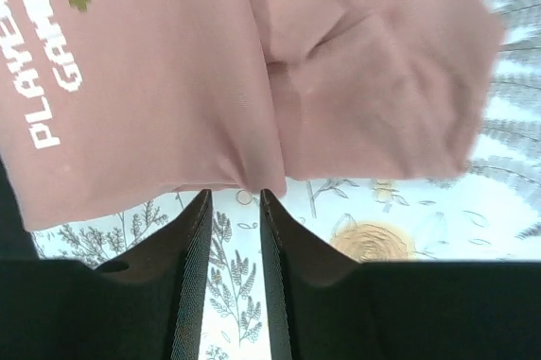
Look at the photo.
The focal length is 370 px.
**Question:** Is the pixel column number of the flowery cover near (482,215) higher than that of the image's centre column?
**Answer:** yes

**Question:** If the camera turned away from the flowery cover near (482,215) by mistake, from which edge of the view would the flowery cover near (482,215) leave, left or right?
**Answer:** right

